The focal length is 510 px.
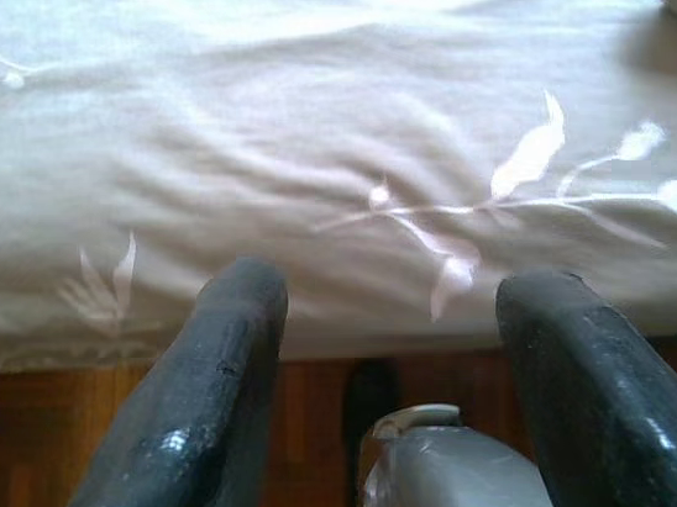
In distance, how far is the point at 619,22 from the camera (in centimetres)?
26.3

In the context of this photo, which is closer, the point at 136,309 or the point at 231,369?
the point at 231,369

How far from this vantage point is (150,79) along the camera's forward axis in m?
0.26

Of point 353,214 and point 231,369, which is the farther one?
point 353,214

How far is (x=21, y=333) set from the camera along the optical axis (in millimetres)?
295

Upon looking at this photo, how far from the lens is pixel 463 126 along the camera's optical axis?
0.839ft

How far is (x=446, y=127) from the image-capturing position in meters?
0.26

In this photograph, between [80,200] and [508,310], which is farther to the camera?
[80,200]

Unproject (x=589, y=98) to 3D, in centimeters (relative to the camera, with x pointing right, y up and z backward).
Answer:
(13.3, 8.3, -25.7)

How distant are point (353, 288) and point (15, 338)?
8.11 inches

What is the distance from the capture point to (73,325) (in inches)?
11.40

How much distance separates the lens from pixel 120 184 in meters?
0.25

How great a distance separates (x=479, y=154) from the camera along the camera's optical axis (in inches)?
10.03

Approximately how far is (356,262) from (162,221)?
4.01 inches

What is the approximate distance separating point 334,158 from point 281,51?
6.4cm

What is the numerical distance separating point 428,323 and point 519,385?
0.639ft

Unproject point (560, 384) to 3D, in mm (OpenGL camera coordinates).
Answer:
(33, -19, -72)

